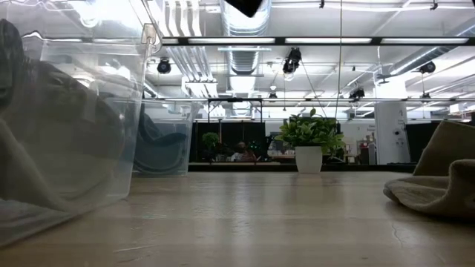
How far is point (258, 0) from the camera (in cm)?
31.4
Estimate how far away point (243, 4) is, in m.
0.339
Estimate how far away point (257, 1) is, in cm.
31.6
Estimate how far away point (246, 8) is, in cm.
33.8
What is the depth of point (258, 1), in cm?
31.6
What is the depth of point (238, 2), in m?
0.334
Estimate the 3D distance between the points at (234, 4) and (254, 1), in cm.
3.3
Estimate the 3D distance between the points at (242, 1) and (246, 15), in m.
0.020
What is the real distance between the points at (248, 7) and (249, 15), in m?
0.014
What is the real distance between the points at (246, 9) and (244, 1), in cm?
1.5
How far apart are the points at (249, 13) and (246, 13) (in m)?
0.005
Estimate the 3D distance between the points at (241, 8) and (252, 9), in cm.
1.7
